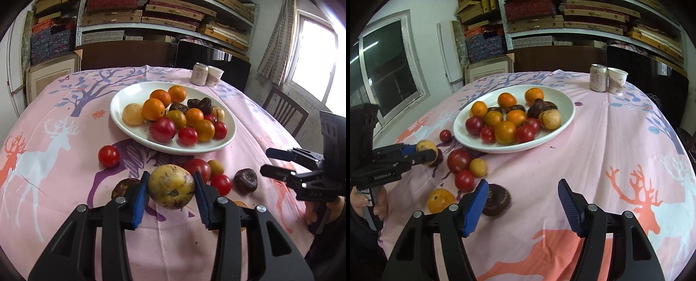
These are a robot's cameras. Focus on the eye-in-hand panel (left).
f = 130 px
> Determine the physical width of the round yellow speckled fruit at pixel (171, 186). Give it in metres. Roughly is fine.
Approximately 0.04 m.
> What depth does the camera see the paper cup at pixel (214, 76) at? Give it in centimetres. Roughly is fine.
It's roughly 49 cm from the lens.
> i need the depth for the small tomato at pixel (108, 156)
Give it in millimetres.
It's about 156 mm away.
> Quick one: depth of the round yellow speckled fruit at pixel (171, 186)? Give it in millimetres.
It's about 95 mm away.
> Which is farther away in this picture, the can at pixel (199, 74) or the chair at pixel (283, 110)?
The chair, by depth.
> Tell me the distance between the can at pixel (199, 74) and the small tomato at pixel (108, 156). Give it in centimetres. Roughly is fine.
47 cm
